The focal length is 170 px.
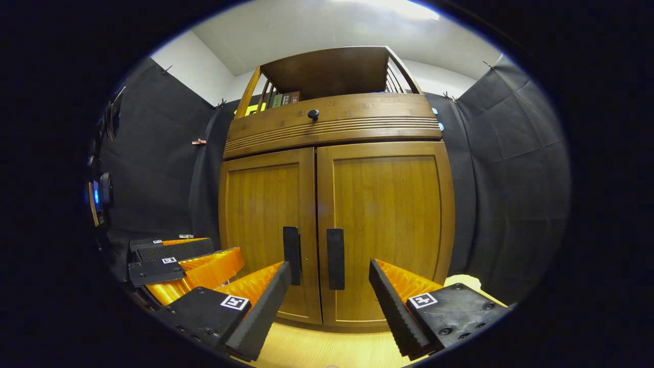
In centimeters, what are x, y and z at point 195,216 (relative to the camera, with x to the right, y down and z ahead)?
(-84.3, 20.6, 78.1)

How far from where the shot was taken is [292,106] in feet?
1.23

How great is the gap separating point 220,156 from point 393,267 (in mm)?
1112

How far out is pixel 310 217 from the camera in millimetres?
322

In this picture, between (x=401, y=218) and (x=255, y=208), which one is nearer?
(x=401, y=218)

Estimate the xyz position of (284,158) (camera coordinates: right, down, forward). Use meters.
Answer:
(-0.096, -0.074, 0.349)

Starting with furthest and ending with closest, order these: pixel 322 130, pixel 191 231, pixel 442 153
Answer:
pixel 191 231, pixel 322 130, pixel 442 153

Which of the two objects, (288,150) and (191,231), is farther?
(191,231)

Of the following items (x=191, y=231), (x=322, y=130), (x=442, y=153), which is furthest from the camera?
(x=191, y=231)

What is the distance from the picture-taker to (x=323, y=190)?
0.32m

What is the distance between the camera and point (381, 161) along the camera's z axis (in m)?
0.30

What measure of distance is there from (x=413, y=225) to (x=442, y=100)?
1.27 meters

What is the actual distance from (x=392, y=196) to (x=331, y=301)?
0.30 m

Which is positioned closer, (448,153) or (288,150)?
(288,150)

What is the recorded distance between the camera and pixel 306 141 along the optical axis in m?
0.34

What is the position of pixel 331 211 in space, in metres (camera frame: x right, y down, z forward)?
(0.006, 0.052, 0.311)

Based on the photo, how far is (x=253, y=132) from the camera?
383mm

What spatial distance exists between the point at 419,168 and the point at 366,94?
238mm

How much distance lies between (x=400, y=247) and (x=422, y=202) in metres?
0.11

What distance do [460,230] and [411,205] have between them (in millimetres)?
860

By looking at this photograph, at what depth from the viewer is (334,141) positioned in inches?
13.06

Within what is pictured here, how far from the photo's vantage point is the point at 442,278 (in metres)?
0.23

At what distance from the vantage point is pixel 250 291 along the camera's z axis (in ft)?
0.27
